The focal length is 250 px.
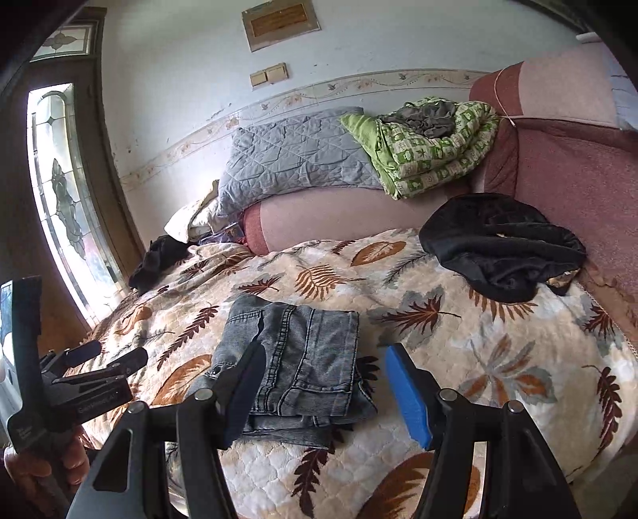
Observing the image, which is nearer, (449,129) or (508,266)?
(508,266)

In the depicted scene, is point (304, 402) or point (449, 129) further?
point (449, 129)

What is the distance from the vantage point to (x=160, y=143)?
942mm

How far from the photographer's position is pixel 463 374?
0.251 meters

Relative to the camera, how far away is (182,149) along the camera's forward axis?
95.9 cm

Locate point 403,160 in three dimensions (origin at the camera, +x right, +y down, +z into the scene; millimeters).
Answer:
(207, -312, 553)

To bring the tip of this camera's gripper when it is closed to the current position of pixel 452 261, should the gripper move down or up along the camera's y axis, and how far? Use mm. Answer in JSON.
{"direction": "up", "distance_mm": 77}

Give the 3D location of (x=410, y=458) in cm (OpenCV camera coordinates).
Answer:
(8.8, 17.7, 18.7)

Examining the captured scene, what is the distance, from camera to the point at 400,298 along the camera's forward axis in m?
0.422

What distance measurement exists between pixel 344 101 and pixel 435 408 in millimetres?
1050

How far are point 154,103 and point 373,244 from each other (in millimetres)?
1364

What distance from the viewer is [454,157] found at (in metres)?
0.555

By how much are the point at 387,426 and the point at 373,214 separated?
619 millimetres

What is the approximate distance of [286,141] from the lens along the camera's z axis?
2.463ft

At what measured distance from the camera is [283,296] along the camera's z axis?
0.529m

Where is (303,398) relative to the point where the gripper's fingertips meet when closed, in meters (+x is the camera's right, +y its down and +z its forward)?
(-0.021, 0.083, 0.102)

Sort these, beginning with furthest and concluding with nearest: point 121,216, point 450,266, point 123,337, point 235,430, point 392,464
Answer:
point 121,216
point 123,337
point 450,266
point 392,464
point 235,430

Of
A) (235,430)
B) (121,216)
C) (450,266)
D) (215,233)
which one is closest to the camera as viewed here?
(235,430)

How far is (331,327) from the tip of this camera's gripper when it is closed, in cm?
19.8

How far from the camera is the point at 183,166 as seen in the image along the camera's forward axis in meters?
1.005

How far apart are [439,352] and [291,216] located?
62.6 centimetres

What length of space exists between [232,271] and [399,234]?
1.698ft

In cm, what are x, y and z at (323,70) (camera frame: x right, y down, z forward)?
(-0.2, -86.1, 72.7)

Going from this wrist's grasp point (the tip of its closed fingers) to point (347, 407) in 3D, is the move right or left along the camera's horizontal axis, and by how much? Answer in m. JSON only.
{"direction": "right", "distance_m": 0.022}

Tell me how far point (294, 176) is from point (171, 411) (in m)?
0.750

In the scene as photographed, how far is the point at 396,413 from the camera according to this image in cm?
24.0

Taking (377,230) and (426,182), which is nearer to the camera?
(426,182)
